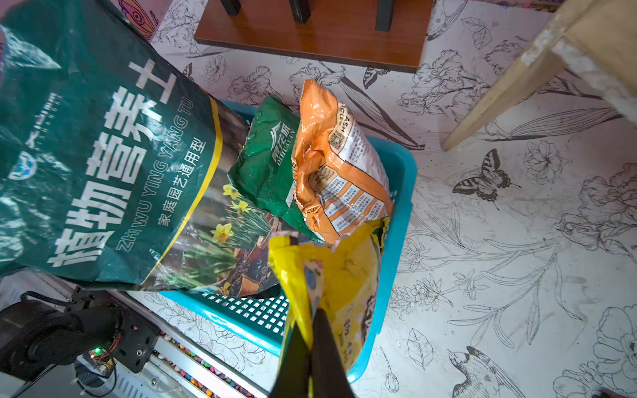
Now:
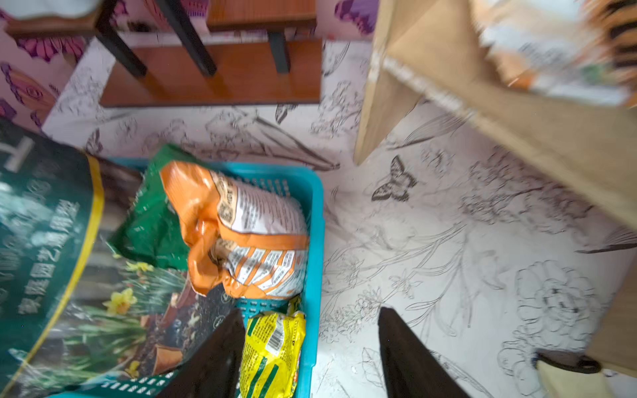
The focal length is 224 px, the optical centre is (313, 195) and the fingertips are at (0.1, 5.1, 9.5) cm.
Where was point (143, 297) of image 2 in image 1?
[238, 233]
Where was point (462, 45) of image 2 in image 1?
out of view
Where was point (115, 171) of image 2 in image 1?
[228, 115]
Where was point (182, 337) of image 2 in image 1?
[261, 274]
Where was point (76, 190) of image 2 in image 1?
[204, 129]
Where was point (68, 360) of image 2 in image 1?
[185, 268]
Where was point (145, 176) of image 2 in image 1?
[253, 124]
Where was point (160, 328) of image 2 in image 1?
[246, 262]
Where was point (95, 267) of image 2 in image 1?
[209, 199]
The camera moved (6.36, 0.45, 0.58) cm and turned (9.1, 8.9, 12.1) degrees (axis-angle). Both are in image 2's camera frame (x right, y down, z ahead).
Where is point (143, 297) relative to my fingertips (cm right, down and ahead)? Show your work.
In image 1: (238, 233)
Lens distortion: small
With the camera's turn undone = (238, 233) rotated by (-9.1, -8.9, -12.1) degrees = (207, 296)
Parallax in x = 207 - 143 = 64 px
Pixels from centre = 207 - 313 = -106 px
Depth = (focal length * move right - pixels from centre * move ahead) / parallax = (224 * 6.36 - (-106) * 0.58) / 64 = (1424.64 - (-61.48)) / 64 = 1486.12 / 64 = 23.2 cm
Right of the camera: about -17.6 cm
Down from the camera: about 9.9 cm
From the fingertips = (right, down, depth) - fingertips = (-17.6, 9.9, 23.2) - (0.1, 5.1, 9.5) = (-17.7, 4.8, 13.7) cm
Is that point where the fingertips would close? no
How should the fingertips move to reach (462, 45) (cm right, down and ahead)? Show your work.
In image 1: out of view, so can't triangulate
Depth: about 18.6 cm
Right of the camera: about 12.5 cm
Down from the camera: about -11.7 cm
From the fingertips = (right, down, depth) - fingertips = (12.5, -11.7, 18.6) - (0.1, 5.1, 9.5) = (12.4, -16.8, 9.1) cm
Is that point where the fingertips would close? no
